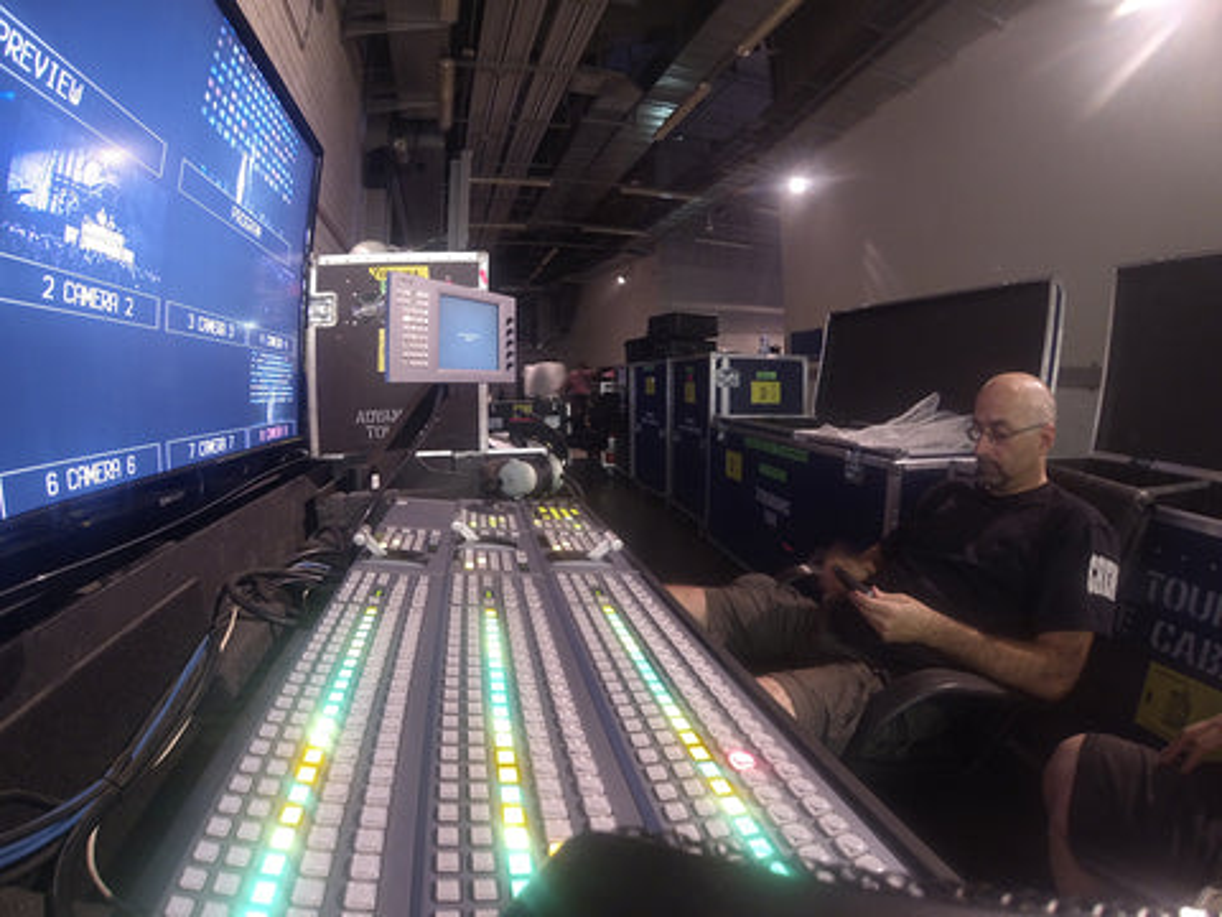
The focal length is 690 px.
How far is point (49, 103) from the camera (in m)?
0.584
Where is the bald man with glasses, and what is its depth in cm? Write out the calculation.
Position in the image: (938, 587)
Endpoints: (759, 673), (1095, 510)
Apparent span = √((1095 - 759)² + (673 - 510)²) = 373 px
Physical span ≈ 73.4 cm
Depth = focal length × physical span / apparent span = 690 × 73.4 / 373 = 135.8 cm
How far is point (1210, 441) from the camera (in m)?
1.383
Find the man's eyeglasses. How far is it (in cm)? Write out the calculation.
Position in the image: (999, 431)
Endpoints: (968, 434), (1045, 426)
Apparent span = √((1045 - 968)² + (434 - 426)²) = 77 px
Physical span ≈ 16.9 cm
Depth = focal length × physical span / apparent span = 690 × 16.9 / 77 = 151.4 cm
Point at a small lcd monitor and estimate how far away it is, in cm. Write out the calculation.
Position in the image: (449, 332)
Endpoints: (388, 317), (515, 347)
Apparent span = √((515 - 388)² + (347 - 317)²) = 130 px
Physical span ≈ 23.2 cm
Depth = focal length × physical span / apparent span = 690 × 23.2 / 130 = 123.1 cm
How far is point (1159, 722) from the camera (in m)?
1.327
